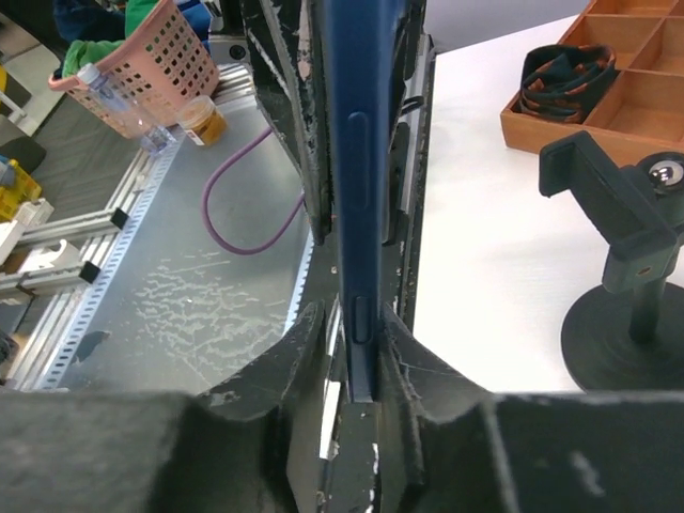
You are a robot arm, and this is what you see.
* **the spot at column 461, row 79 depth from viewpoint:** 63.5 centimeters
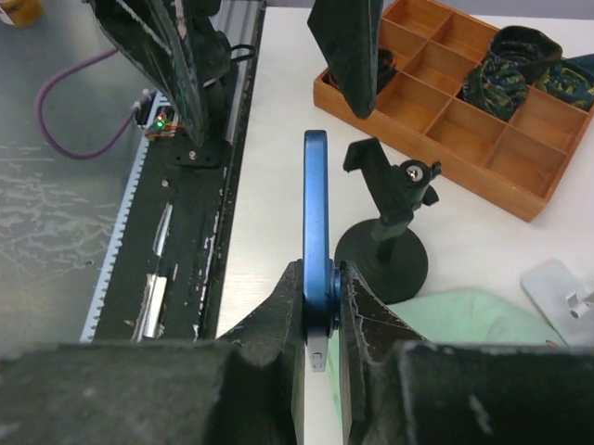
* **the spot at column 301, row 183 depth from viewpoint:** 54.4 centimeters
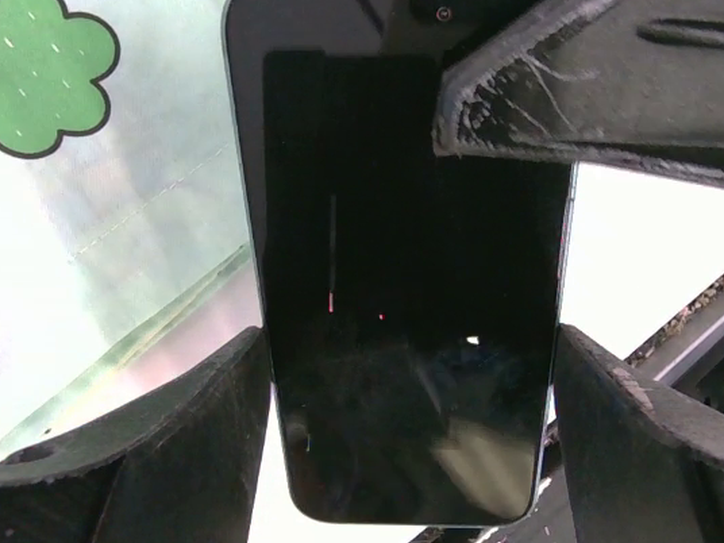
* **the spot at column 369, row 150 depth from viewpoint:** 12.0 centimeters
